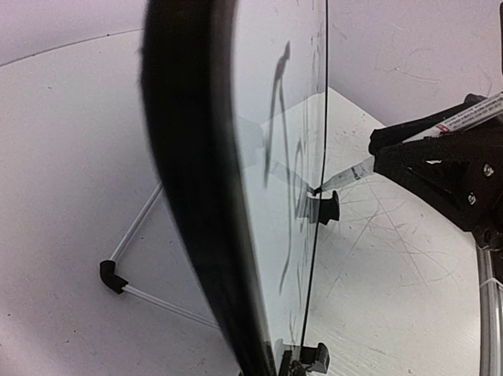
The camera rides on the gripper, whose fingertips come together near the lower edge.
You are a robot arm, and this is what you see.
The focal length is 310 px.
Question: Could you work out the full three-part move from my fingertips to the marker at (495, 105) in inches? No need to be exact. Spell it out.
Answer: right five inches, up three inches, forward three inches

